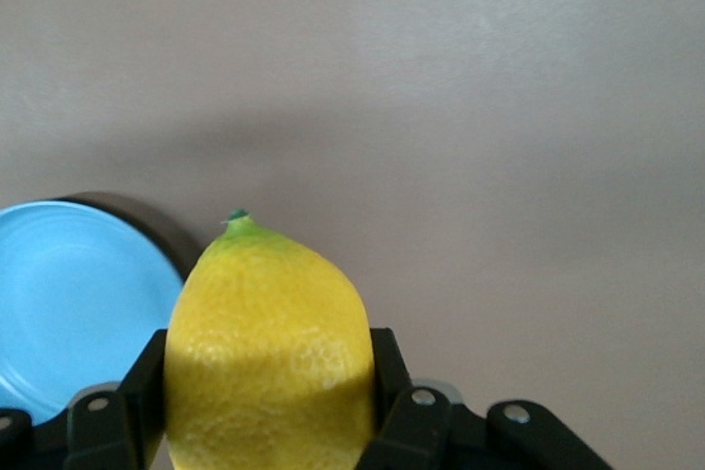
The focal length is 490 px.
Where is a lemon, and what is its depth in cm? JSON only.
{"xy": [268, 369], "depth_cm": 11.3}
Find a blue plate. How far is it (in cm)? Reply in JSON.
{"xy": [55, 293], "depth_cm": 37.2}
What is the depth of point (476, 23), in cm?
31.7
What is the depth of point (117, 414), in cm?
10.7
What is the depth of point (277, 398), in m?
0.112
